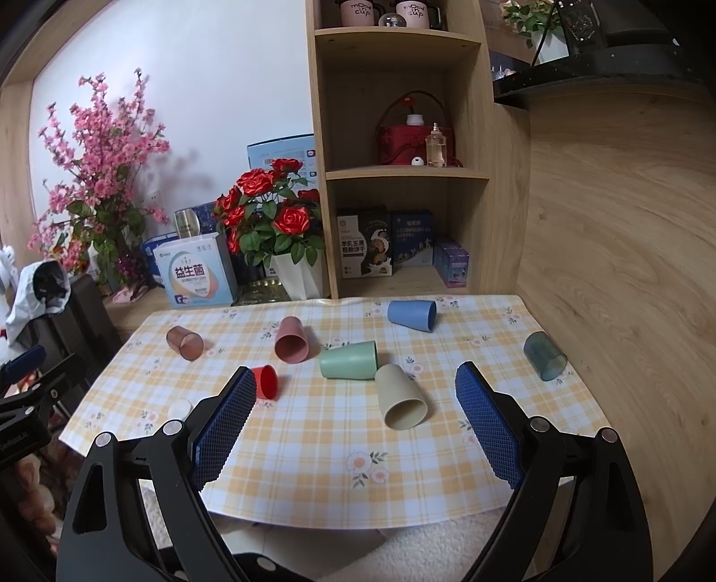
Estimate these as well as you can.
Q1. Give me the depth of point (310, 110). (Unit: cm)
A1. Looks like 81.3 cm.

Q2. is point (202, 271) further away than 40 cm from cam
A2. yes

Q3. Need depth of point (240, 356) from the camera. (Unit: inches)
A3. Looks like 23.4 in.

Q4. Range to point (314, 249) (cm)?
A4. Somewhere near 63.9 cm.

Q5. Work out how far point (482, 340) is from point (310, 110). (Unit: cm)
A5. roughly 91.3 cm

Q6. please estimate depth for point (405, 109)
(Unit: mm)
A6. Somewhere near 751 mm.

